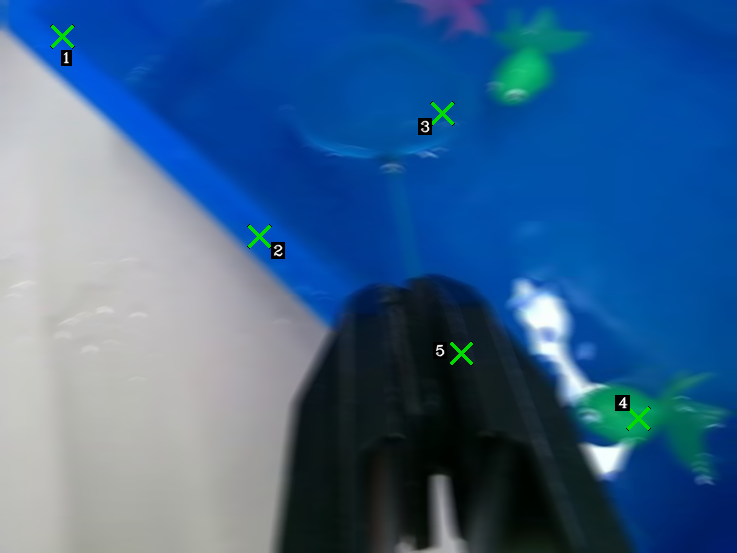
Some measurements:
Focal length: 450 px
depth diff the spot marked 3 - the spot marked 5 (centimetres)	9.6
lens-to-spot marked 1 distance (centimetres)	14.4
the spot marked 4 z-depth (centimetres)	12.8
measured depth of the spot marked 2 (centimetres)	11.2
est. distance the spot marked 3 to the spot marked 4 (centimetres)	11.6
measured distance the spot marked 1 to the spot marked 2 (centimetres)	10.4
